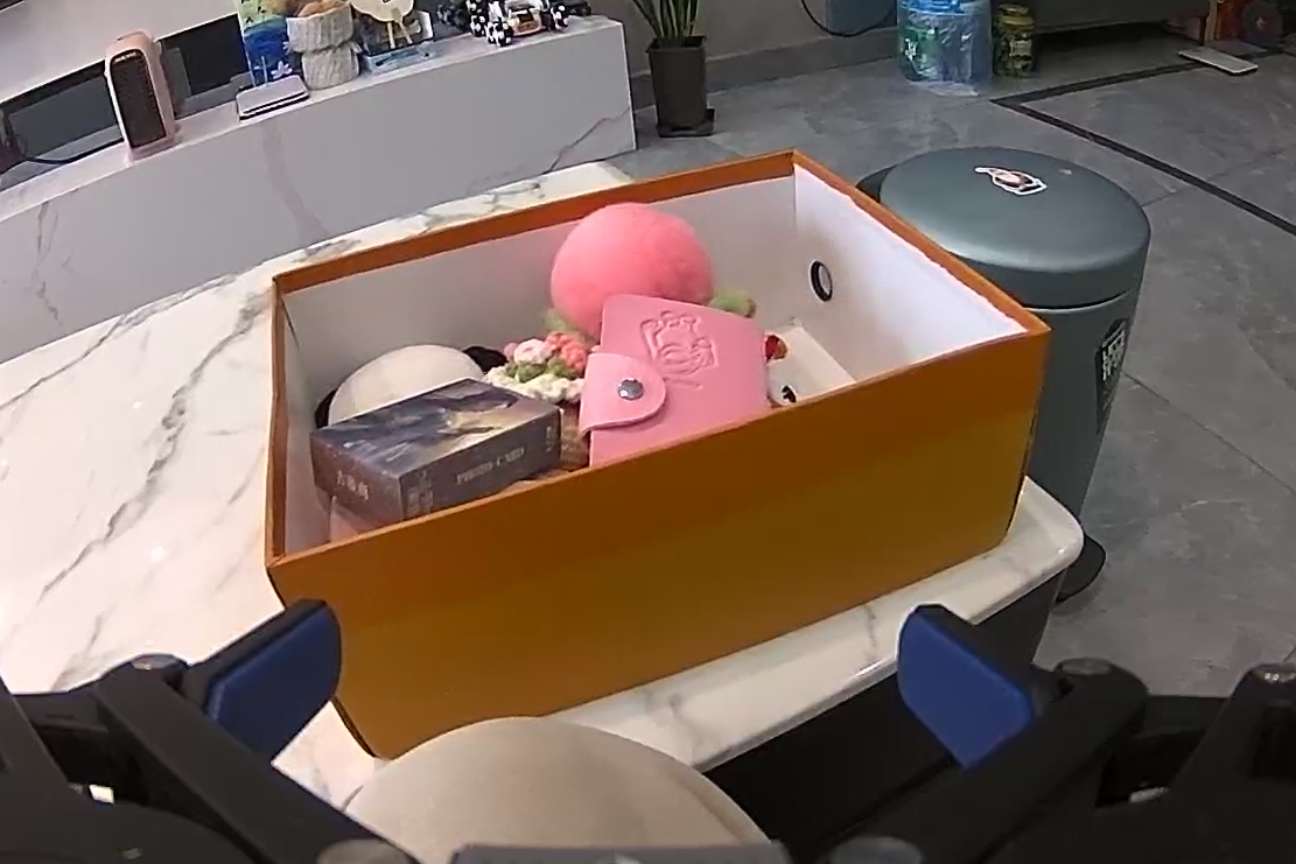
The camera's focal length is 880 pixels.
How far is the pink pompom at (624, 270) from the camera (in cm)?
42.9
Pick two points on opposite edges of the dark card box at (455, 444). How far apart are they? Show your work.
Physical size ≈ 10.2 cm
Opposite edges: (318, 486), (559, 413)
Apparent size = √((559 - 318)² + (486 - 413)²) = 252 px
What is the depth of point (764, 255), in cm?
50.7
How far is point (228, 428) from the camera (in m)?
0.525
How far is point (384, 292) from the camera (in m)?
0.442
